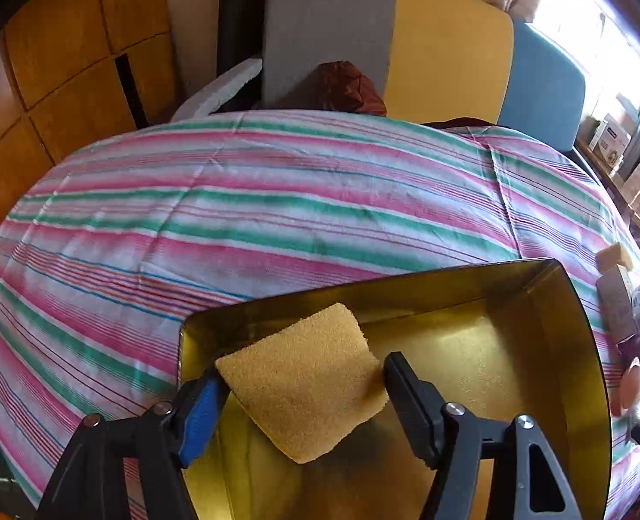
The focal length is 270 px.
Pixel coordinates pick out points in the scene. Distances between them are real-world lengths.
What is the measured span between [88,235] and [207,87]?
0.448m

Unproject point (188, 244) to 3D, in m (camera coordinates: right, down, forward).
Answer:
(-0.110, -0.015, 0.204)

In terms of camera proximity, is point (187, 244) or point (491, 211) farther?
point (491, 211)

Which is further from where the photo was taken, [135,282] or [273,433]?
[135,282]

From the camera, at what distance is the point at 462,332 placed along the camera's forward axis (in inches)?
6.54

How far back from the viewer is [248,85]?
689mm

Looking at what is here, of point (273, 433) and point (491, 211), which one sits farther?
point (491, 211)

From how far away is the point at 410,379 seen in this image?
0.087 m

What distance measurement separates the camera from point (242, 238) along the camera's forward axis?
207 millimetres

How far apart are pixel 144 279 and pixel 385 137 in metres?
0.301

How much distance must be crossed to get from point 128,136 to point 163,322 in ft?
1.250

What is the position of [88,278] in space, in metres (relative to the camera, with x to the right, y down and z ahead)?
(-0.221, 0.012, 0.181)

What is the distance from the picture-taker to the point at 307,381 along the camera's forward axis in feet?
0.327

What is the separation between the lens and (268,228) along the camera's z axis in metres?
0.213

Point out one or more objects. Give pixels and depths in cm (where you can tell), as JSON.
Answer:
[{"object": "yellow sponge", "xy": [301, 382], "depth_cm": 9.9}, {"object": "open gold tin box", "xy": [551, 327]}]

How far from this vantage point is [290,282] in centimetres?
18.7

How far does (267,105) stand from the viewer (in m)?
0.731

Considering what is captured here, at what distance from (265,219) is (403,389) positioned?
0.174 meters
